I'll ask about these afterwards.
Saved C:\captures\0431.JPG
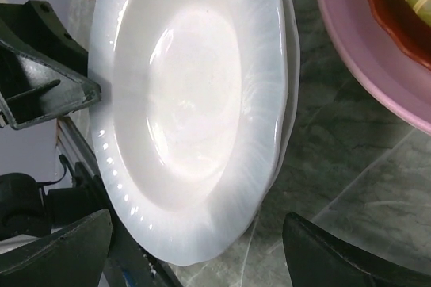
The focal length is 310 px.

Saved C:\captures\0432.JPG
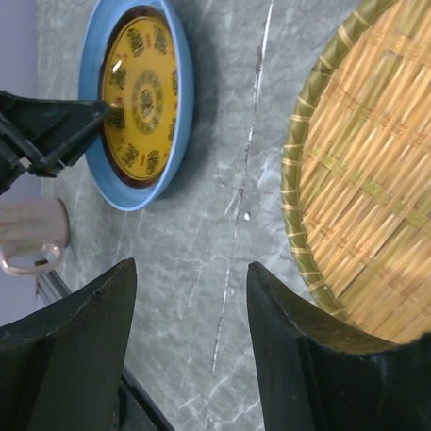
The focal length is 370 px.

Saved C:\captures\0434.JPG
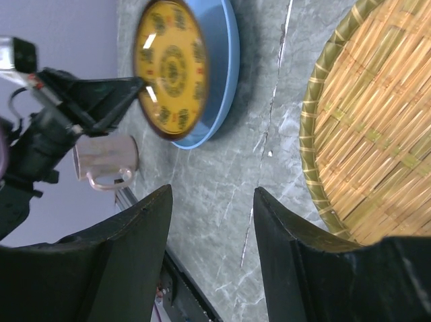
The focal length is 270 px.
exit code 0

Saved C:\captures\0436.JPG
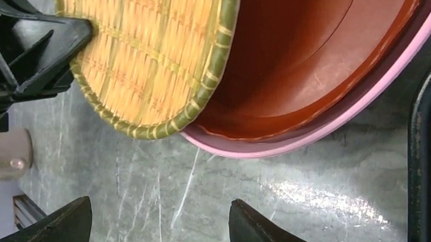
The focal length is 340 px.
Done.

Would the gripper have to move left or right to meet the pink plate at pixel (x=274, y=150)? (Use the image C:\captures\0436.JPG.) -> right
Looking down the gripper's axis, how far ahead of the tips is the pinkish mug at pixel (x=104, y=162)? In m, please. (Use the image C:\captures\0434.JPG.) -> approx. 0.251m
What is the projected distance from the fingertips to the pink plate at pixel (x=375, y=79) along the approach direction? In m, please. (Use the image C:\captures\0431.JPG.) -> approx. 0.022m
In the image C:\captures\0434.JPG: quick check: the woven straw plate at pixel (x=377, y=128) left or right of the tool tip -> right
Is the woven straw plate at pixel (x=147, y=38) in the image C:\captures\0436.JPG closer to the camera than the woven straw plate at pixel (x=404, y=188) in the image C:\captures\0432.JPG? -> no
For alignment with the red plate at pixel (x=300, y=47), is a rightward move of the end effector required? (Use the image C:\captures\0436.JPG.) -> yes
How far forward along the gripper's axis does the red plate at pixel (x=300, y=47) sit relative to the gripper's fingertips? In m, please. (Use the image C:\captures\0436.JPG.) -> approx. 0.073m
